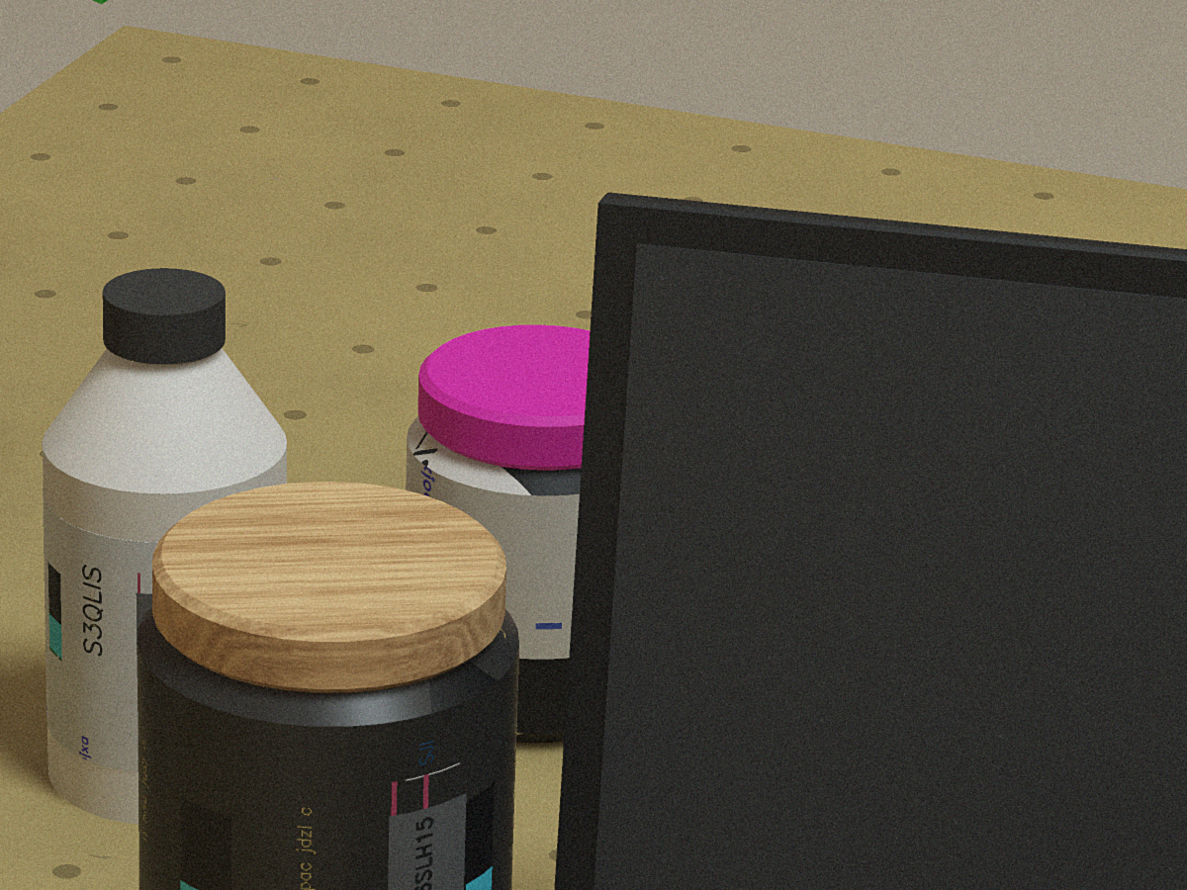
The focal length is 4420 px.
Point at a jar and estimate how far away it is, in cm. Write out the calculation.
Location: (326, 696)
Opposite edges: (137, 685), (517, 685)
Size in pixels = 517 - 137 = 380 px
Physical size: about 8.1 cm
Distance = focal length * physical size / size in pixels = 4420 * 8.1 / 380 = 94.2 cm
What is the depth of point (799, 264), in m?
0.938
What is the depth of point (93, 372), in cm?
108.9
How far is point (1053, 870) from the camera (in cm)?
96.4
